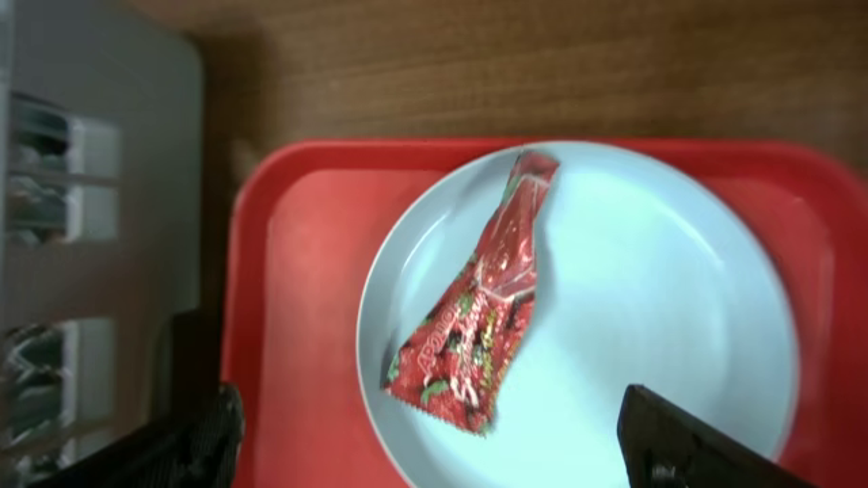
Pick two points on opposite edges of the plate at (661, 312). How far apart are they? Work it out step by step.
Physical span ≈ 18.3 cm
Edges: (360, 314), (791, 314)
Span in the image = 791 - 360 = 431 px
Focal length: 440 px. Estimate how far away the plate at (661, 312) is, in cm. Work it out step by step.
Distance = focal length * physical span / span in the image = 440 * 18.3 / 431 = 18.7 cm
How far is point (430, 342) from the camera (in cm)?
21.6
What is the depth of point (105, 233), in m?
0.21
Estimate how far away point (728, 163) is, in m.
0.19
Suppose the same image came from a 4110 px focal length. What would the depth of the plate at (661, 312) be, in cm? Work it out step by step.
Distance = focal length * physical span / span in the image = 4110 * 18.3 / 431 = 174.5 cm
